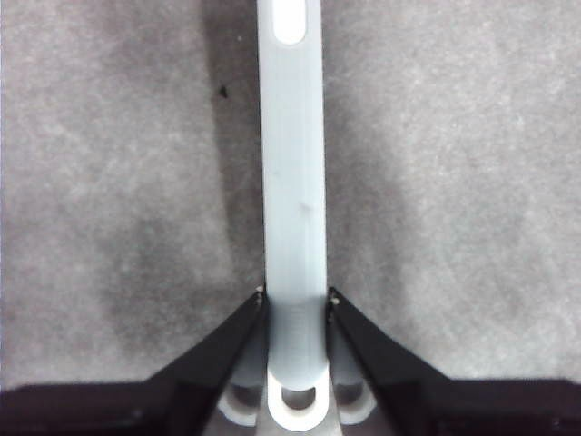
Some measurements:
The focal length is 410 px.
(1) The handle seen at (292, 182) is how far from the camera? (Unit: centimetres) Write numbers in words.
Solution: Eleven centimetres
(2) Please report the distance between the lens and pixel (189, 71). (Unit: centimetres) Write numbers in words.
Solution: Fourteen centimetres
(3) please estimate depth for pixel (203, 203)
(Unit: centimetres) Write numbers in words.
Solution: Thirteen centimetres
